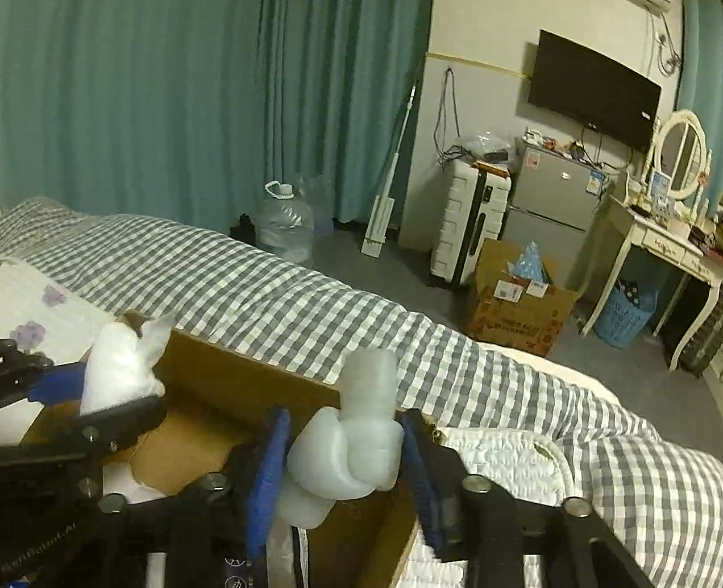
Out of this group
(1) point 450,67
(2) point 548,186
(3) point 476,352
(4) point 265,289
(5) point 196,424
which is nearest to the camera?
(5) point 196,424

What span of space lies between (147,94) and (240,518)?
1.540m

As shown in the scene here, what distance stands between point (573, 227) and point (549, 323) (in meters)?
0.495

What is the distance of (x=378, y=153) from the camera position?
75.32 inches

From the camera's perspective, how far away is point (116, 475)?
0.543 feet

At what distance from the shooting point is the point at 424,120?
171.1 cm

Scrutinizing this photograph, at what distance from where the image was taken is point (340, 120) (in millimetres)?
1876

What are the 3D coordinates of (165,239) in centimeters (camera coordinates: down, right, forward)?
(-8.6, -28.5, 45.2)

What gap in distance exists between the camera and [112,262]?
1.285 ft

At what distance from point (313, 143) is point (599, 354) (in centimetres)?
197.6

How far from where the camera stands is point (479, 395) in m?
0.302

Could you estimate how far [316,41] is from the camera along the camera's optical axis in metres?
1.635

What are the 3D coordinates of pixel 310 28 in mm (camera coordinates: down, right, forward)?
(-1548, -266, 1583)

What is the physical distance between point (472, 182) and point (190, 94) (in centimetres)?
131.2

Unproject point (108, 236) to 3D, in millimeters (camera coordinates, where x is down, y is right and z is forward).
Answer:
(-102, -398, 447)

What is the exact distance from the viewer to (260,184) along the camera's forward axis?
6.890ft

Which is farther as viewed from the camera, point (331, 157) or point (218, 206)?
point (331, 157)

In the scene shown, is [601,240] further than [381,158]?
No

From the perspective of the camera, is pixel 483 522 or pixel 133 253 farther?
pixel 133 253

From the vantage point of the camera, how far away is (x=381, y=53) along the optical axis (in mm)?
1625

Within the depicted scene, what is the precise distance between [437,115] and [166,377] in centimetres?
184.4

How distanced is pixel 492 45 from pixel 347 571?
2017 millimetres

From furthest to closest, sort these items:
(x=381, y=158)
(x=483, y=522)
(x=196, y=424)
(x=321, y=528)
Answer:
(x=381, y=158)
(x=196, y=424)
(x=321, y=528)
(x=483, y=522)
